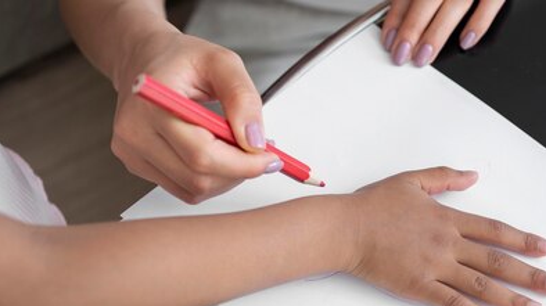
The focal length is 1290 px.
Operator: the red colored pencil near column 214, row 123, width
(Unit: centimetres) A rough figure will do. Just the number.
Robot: 1
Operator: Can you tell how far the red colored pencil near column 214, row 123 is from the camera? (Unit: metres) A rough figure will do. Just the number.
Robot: 0.73
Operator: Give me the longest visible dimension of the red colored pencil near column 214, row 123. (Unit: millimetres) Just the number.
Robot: 118
